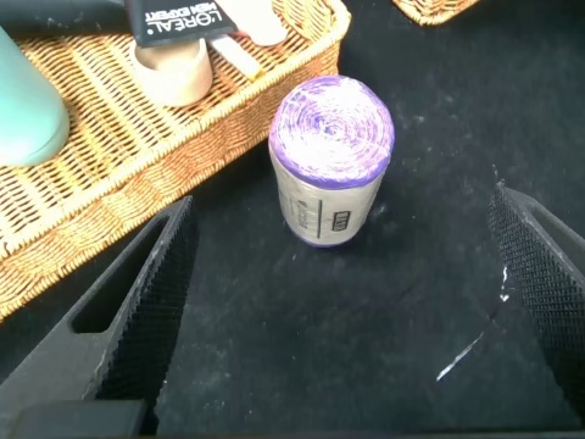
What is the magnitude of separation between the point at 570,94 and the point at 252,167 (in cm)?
29.2

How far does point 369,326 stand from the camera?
276 millimetres

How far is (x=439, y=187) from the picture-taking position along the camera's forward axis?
31.1 cm

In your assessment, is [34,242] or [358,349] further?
[358,349]

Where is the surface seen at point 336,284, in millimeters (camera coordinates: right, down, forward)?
(33, 47, 286)

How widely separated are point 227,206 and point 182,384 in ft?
0.422

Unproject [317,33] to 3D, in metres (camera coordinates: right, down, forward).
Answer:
(0.021, -0.151, 0.318)

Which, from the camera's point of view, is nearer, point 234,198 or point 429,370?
point 429,370

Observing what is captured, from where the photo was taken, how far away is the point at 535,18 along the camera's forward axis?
367mm

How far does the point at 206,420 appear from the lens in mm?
256

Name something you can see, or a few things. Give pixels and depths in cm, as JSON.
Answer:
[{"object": "roll", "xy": [329, 159], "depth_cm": 19.2}]

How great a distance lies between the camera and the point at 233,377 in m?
0.265

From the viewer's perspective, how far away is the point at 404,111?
1.094 feet

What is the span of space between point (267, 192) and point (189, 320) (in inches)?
4.34

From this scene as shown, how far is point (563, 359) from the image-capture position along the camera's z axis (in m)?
0.084

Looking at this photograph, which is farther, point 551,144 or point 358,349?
point 551,144

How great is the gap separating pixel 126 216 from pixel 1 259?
0.245 feet

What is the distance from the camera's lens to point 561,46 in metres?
0.356
